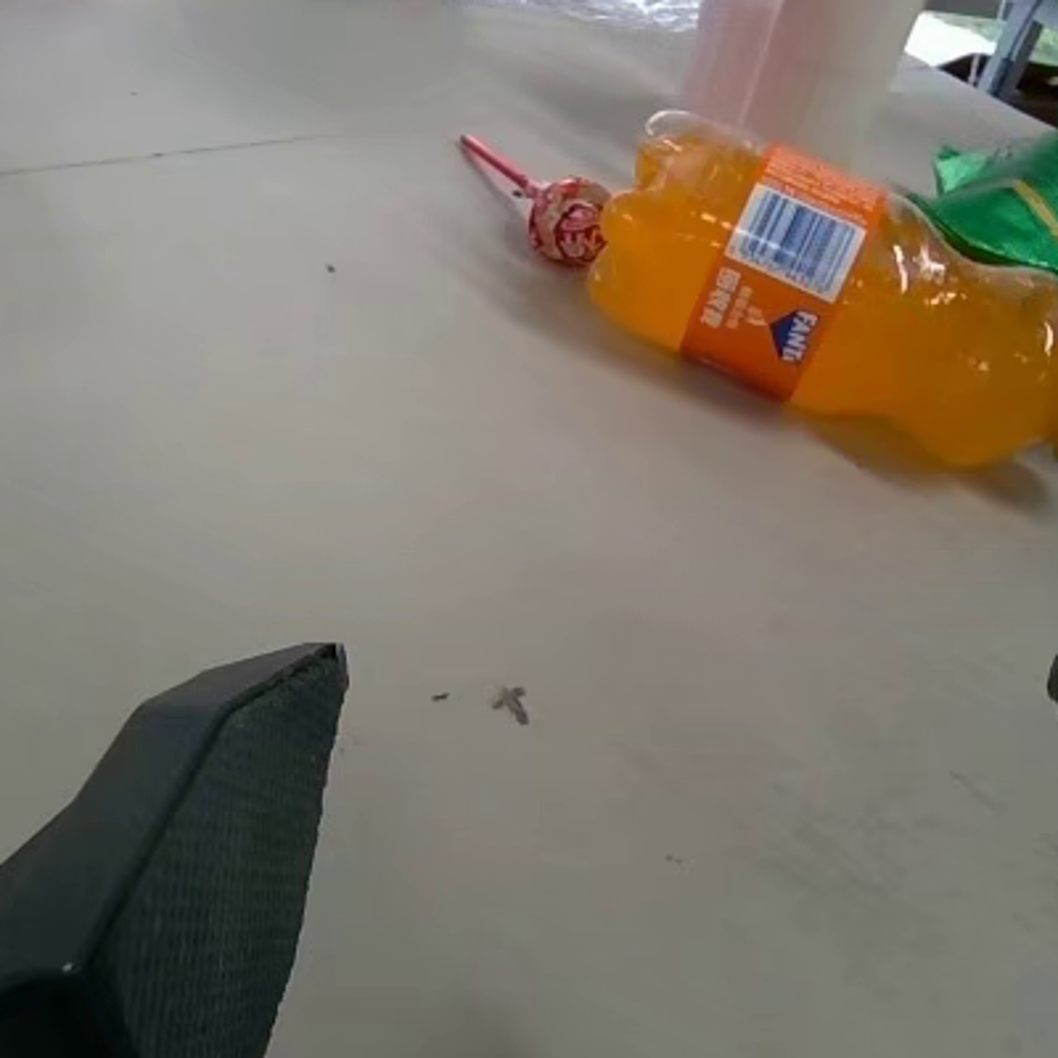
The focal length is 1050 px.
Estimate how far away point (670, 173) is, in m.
0.252
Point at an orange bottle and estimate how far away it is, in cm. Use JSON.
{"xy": [792, 276], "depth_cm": 24.1}
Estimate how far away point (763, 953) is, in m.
0.141
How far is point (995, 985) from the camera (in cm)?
14.8
